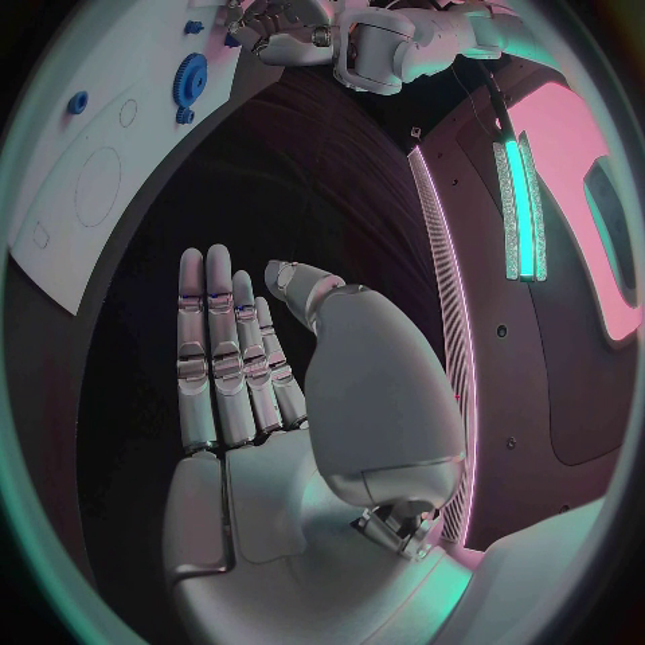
What's the difference between how far the spot at (441, 292) is and how far the spot at (233, 184) is from the camera in centimeters? 61.1 centimeters.
What's the difference between how far the spot at (341, 122) is and how far the spot at (194, 215) is from the camera in centimeters? 71.2 centimeters.
What depth would a depth sensor at the camera report for the spot at (379, 206) in centimeters? 108.0 centimeters.
